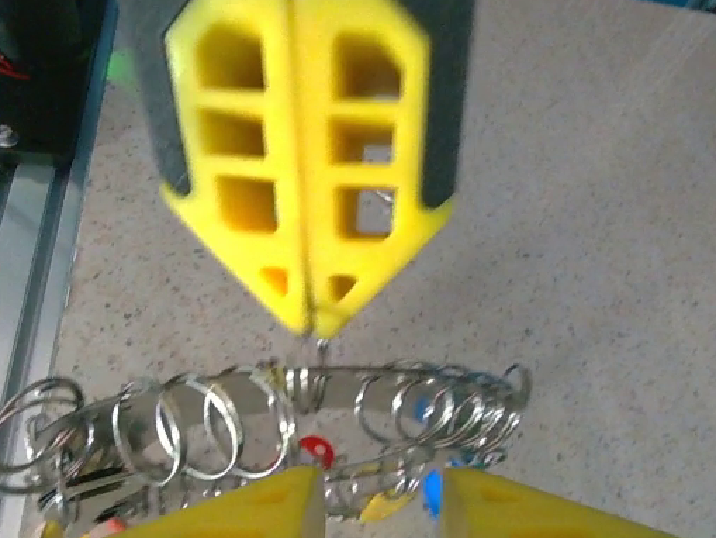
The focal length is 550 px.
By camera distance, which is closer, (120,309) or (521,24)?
(120,309)

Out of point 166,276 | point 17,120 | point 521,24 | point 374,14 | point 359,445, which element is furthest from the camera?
point 521,24

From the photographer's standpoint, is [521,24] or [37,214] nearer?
[37,214]

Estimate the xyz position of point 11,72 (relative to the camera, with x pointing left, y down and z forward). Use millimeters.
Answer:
(223, -127, 364)

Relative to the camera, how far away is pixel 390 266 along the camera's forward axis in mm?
96

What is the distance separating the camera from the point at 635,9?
0.660 meters

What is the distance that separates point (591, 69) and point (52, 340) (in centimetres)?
53.8

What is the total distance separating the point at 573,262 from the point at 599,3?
40.8 cm

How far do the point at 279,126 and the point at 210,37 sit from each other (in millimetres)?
16

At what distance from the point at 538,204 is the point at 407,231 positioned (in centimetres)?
36.6

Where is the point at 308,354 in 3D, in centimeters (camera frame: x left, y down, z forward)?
(2.8, 4.9, 31.8)

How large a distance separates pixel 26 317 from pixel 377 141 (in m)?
0.272

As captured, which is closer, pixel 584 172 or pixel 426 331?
pixel 426 331

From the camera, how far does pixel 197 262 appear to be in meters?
0.335

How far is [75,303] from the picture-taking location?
0.996 ft

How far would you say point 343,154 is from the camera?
9.4 centimetres

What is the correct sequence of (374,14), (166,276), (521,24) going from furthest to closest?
(521,24)
(166,276)
(374,14)

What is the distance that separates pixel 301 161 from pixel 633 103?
1.820ft

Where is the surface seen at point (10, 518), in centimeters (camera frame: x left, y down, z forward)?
(15.3, 11.0, 24.2)

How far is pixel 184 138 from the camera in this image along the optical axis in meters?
0.091

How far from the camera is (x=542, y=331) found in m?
0.364

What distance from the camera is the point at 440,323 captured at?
13.75 inches

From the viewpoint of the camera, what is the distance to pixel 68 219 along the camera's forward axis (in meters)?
0.332
